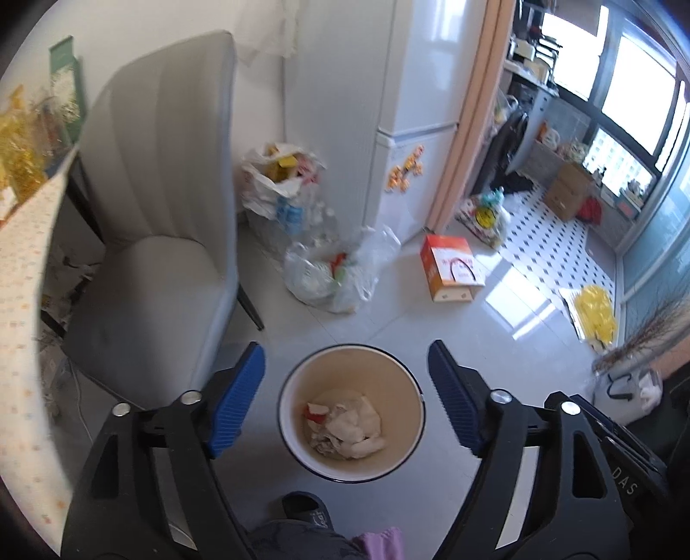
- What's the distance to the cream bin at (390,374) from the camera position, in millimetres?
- 467 millimetres
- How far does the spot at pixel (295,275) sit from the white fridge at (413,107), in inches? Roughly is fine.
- 24 inches
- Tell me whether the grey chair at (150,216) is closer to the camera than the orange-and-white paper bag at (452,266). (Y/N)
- Y
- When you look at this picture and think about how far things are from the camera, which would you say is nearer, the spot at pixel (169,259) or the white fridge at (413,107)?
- The spot at pixel (169,259)
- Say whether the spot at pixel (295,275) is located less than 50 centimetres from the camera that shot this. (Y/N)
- N
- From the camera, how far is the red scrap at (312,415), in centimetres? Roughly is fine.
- 56 centimetres
